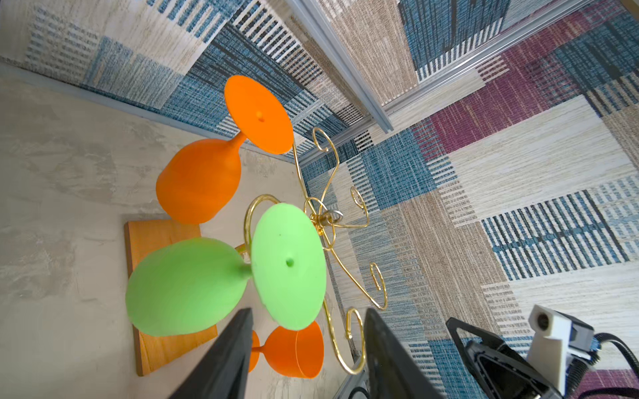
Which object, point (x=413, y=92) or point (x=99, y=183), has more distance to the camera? Point (x=413, y=92).
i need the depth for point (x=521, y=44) 24.2 inches.
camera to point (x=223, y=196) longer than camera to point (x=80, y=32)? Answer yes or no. No.
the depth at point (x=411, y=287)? 28.5 inches.
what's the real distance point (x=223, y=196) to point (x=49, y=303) 10.2 inches.
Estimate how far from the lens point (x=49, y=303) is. 11.0 inches.
